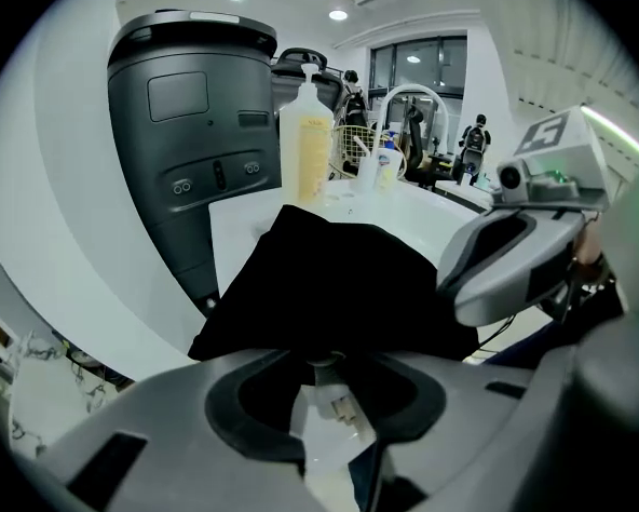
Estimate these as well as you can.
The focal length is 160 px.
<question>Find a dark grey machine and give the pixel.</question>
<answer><194, 146></answer>
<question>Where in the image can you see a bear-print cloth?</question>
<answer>No bear-print cloth in view</answer>
